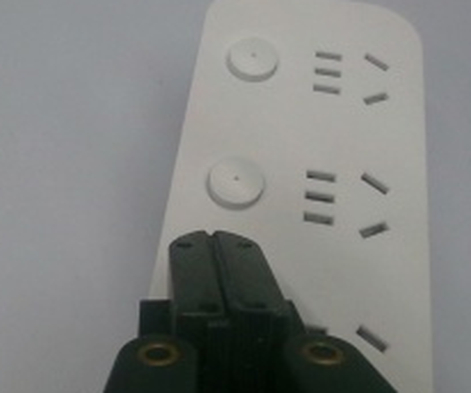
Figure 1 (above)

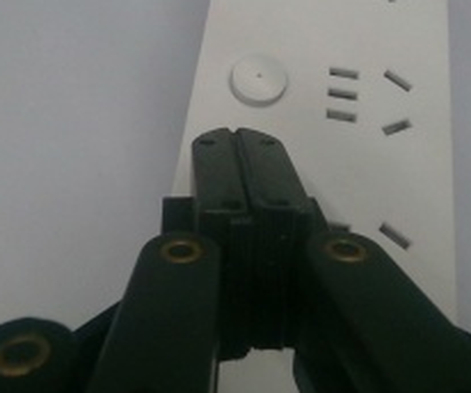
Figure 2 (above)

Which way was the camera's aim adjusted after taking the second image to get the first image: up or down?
Up.
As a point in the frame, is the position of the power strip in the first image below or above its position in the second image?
Below.
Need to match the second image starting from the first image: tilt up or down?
Down.
